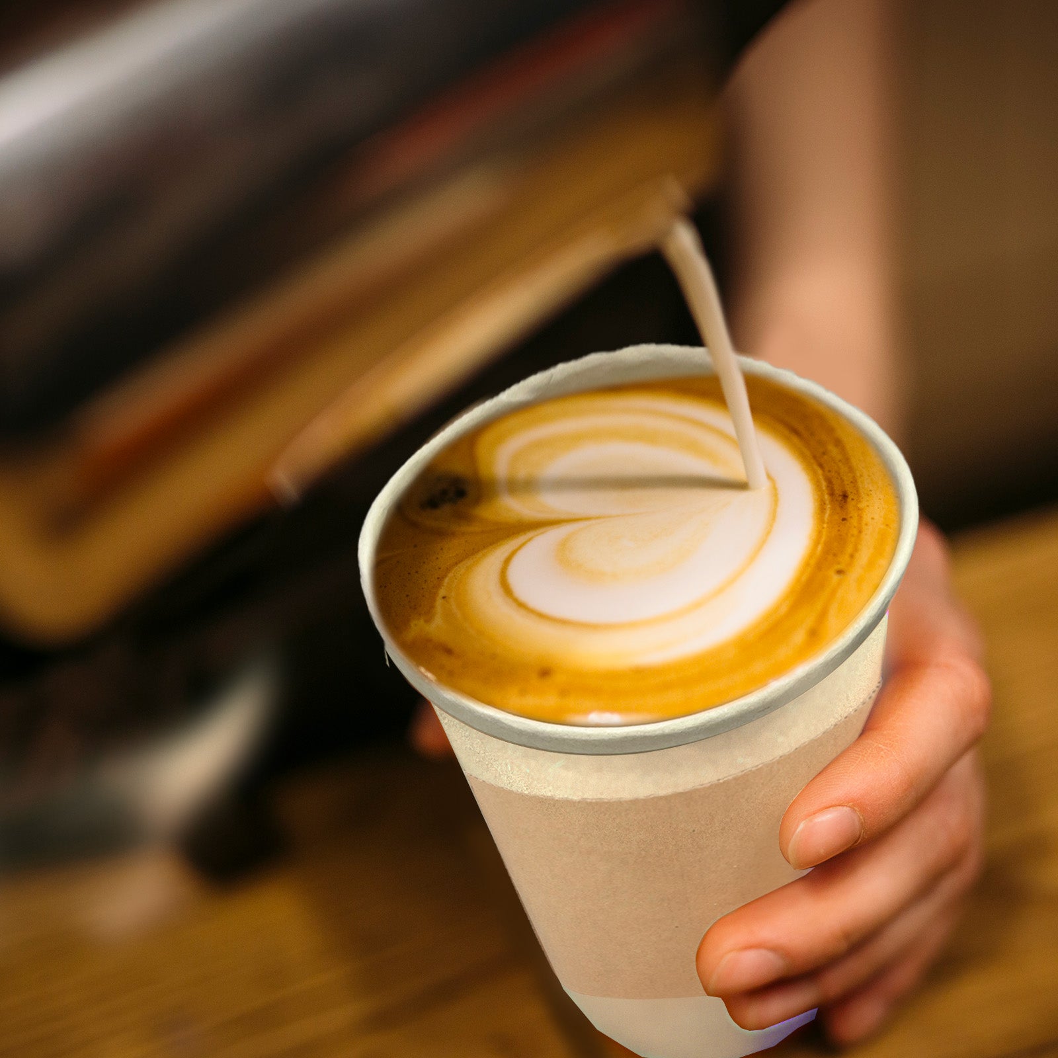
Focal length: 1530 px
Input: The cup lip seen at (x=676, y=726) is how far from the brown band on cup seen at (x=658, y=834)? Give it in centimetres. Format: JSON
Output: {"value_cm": 2.5}
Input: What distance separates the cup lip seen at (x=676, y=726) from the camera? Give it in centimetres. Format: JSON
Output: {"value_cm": 22.8}
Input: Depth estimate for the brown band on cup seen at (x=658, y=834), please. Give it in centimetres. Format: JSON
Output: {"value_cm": 24.4}
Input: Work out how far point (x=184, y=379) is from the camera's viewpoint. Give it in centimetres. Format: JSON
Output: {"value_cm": 28.7}
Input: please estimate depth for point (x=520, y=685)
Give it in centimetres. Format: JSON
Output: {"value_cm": 24.2}
